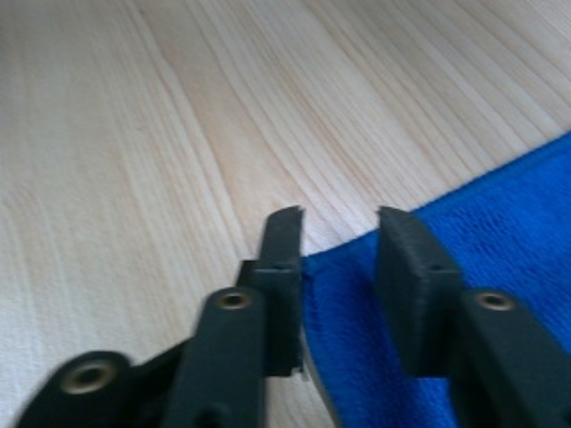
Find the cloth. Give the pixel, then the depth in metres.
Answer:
(555, 234), 0.117 metres

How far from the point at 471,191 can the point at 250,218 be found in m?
0.075

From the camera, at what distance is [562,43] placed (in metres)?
0.162

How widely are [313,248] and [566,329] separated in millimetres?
75

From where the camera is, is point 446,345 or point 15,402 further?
point 15,402

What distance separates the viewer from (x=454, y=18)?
0.169 m

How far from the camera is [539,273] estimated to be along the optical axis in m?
0.112

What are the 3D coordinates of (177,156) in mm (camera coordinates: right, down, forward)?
(-38, -20, 137)

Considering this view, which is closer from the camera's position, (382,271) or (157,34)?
(382,271)

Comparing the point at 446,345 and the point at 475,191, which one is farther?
the point at 475,191

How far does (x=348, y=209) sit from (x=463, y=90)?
0.239 feet

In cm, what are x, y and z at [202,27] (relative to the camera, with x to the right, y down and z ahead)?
(-3.5, -8.0, 16.8)

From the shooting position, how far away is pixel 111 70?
0.514 feet

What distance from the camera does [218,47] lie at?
0.162m

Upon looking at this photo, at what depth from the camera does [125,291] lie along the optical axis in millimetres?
115

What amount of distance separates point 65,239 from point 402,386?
0.107 meters

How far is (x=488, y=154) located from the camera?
135mm

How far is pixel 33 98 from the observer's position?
5.92 inches
